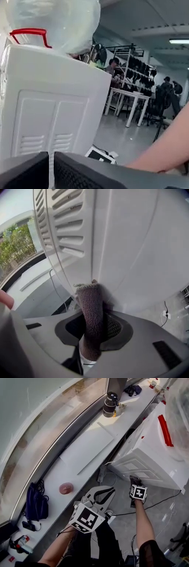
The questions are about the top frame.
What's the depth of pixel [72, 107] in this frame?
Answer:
28.3 centimetres
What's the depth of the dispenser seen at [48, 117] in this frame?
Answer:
24.7 centimetres
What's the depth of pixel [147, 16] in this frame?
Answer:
317.7 centimetres
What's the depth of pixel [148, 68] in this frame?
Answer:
456.1 centimetres
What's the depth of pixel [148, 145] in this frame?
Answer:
227.5 centimetres
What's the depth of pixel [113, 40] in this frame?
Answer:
448.2 centimetres
